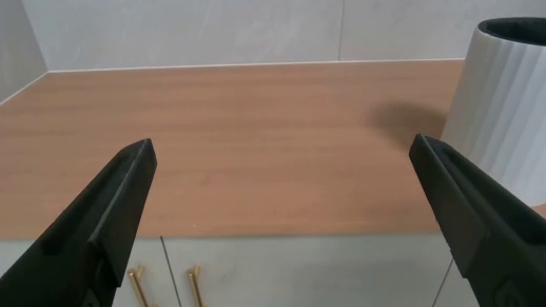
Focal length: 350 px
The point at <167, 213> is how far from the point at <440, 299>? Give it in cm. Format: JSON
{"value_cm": 41}

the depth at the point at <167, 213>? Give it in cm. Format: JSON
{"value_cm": 39}

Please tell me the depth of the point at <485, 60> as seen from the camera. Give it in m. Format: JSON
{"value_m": 0.38}

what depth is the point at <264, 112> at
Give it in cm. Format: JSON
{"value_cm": 63}

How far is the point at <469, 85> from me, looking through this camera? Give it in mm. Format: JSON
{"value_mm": 406}

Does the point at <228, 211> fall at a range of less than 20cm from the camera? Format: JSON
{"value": false}

